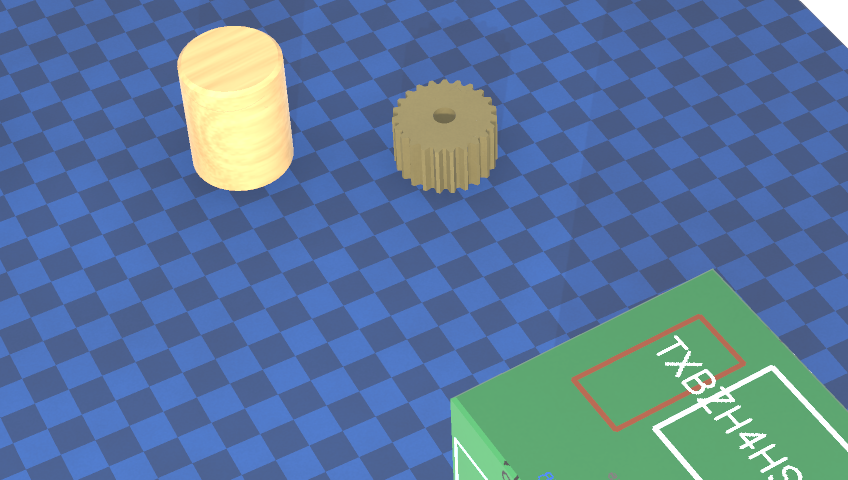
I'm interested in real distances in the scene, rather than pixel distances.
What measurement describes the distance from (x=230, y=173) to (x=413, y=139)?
6.4cm

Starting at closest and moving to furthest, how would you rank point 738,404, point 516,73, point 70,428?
point 738,404 → point 70,428 → point 516,73

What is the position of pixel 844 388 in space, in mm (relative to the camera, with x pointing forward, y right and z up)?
(650, 132, -47)

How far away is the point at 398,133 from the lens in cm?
70.8

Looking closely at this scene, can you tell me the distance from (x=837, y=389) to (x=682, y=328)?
0.268 meters

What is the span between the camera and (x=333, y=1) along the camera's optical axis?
2.569 ft

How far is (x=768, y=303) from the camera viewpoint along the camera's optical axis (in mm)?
675

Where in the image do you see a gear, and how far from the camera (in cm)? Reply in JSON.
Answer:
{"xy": [445, 136], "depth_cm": 70.4}

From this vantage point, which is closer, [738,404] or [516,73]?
[738,404]

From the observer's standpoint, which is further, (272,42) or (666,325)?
(272,42)

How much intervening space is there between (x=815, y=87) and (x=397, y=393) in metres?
0.201

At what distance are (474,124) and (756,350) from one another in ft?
1.064

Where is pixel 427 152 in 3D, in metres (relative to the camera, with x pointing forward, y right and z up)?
(0.702, 0.001, 0.030)

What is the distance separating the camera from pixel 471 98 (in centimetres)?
71.6

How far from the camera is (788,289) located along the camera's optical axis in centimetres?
67.9

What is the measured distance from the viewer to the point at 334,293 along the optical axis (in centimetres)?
68.4

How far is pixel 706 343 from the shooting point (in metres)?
0.394

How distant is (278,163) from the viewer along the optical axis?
0.715 metres
